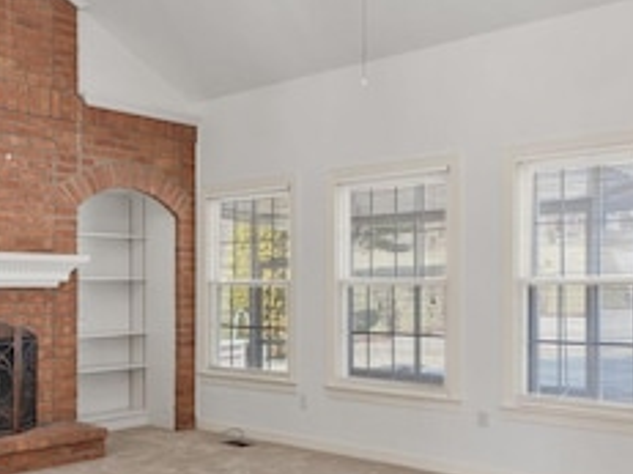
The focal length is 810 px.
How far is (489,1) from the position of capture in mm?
5127

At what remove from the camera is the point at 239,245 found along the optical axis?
709 cm

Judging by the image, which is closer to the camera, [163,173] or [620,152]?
[620,152]

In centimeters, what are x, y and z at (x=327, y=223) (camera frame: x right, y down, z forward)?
(9, -9, 627)

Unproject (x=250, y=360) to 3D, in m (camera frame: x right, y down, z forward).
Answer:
(-0.56, 1.07, 6.93)

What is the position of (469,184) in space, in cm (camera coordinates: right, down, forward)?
(102, -33, 547)

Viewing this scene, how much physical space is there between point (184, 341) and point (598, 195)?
378cm

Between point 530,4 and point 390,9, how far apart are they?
2.96ft

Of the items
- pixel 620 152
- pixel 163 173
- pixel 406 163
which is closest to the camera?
pixel 620 152

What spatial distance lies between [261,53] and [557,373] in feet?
10.6

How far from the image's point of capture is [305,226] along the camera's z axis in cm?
643

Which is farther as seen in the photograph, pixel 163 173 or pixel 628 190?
pixel 163 173

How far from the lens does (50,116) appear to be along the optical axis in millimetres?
6289

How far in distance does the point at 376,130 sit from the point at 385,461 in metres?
2.41

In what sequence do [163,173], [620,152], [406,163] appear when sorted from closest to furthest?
[620,152], [406,163], [163,173]

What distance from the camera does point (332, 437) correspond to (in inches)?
242

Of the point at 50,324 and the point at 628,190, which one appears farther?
the point at 50,324

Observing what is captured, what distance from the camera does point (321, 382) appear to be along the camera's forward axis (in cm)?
625

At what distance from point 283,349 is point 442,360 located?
1.55 meters

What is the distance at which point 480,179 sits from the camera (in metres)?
5.41

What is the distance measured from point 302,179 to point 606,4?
258 cm

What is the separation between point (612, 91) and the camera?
15.9 ft

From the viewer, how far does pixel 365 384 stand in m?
5.96
